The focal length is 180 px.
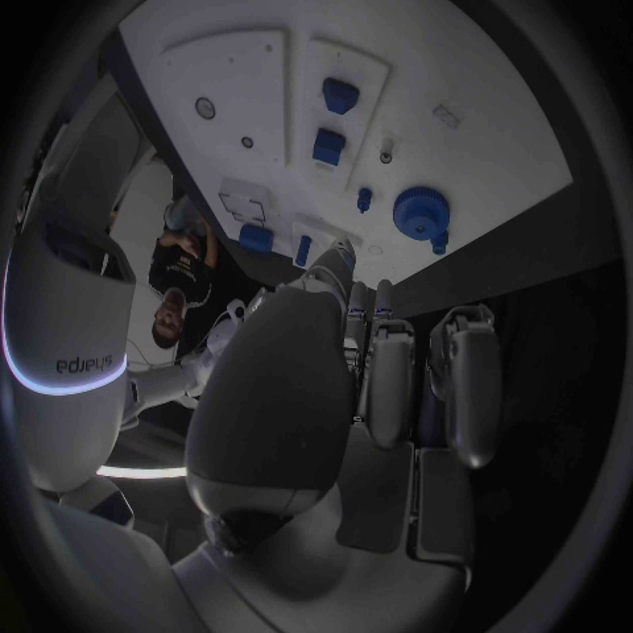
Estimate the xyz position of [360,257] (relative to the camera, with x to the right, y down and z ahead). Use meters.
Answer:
(0.074, -0.085, 0.303)

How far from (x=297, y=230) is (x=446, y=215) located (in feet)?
0.659

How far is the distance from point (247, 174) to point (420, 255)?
0.832ft

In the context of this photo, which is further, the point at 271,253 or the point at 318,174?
the point at 271,253

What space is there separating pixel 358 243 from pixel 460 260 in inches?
6.07

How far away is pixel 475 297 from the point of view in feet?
0.858

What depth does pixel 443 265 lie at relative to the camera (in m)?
0.229

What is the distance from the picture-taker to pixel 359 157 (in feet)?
0.448

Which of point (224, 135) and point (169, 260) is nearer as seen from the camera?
point (224, 135)

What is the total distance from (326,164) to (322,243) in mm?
129

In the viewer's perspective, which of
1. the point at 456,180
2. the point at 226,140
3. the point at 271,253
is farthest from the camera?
the point at 271,253

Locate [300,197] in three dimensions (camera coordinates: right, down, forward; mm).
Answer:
(-24, -124, 209)

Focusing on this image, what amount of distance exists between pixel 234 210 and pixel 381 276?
10.96 inches

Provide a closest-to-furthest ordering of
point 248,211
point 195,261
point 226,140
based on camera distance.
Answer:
1. point 226,140
2. point 248,211
3. point 195,261

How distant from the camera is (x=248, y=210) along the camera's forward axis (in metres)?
0.227

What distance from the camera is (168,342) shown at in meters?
0.820

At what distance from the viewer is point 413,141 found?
0.338 ft

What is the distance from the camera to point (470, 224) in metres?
0.142

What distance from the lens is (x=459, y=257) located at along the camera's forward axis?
7.69 inches

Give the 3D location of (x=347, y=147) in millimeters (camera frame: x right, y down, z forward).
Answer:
(24, -115, 122)

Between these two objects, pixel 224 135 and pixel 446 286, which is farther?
pixel 446 286

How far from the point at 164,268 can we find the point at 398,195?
1.228m

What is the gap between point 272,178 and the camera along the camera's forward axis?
188 mm
